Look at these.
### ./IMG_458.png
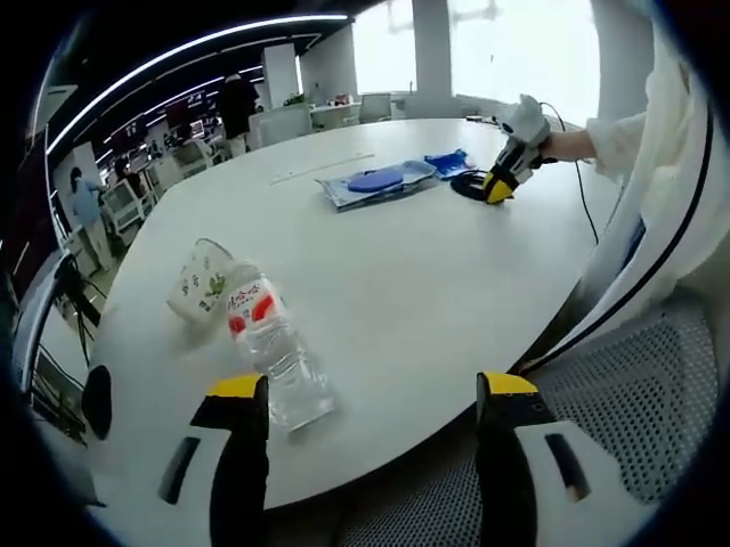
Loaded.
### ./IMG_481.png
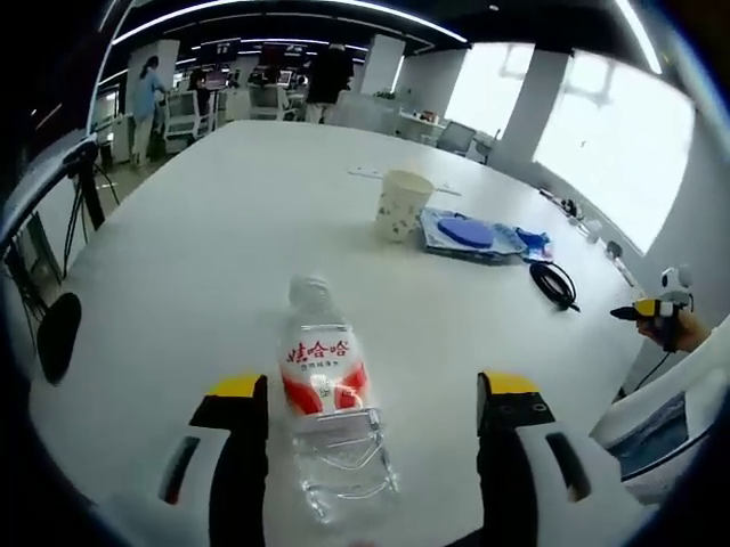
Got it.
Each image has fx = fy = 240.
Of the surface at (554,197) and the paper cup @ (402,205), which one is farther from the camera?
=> the surface at (554,197)
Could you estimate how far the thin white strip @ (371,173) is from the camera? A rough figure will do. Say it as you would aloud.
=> five hundred three millimetres
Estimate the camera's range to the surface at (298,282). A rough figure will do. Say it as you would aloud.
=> one hundred seventy-five millimetres
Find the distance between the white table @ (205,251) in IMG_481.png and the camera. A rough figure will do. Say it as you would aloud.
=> two hundred twenty-one millimetres
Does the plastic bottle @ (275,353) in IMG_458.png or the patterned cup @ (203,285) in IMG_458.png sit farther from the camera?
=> the patterned cup
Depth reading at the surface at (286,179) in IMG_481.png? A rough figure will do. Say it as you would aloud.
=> three hundred ninety-one millimetres
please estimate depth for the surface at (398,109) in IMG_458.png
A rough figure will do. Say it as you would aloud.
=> two thousand seven hundred thirty-nine millimetres
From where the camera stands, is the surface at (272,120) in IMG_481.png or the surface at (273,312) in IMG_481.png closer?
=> the surface at (273,312) in IMG_481.png
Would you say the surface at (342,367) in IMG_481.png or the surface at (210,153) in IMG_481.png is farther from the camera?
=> the surface at (210,153) in IMG_481.png
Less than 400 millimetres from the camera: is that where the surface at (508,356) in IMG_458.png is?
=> yes
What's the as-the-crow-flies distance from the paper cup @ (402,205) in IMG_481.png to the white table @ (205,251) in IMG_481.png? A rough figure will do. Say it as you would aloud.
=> two hundred thirty-six millimetres
